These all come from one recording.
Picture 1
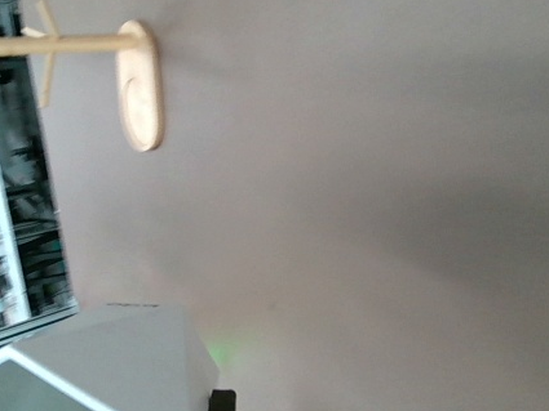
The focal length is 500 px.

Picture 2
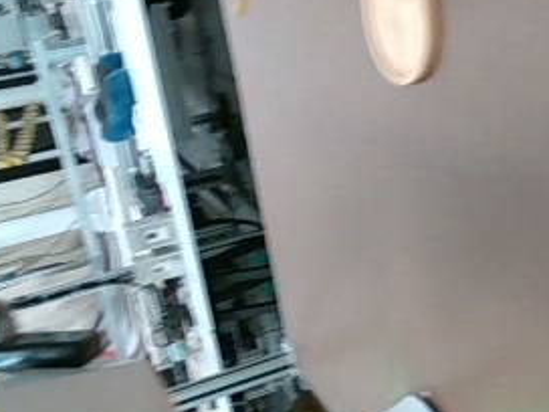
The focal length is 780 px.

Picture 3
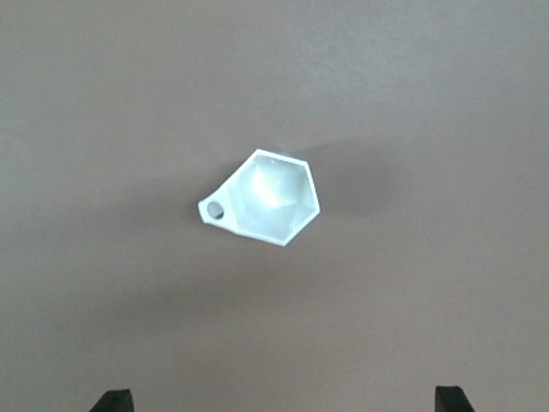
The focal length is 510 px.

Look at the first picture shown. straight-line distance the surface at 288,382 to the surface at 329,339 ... 5.5 in
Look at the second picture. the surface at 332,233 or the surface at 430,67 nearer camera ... The surface at 430,67
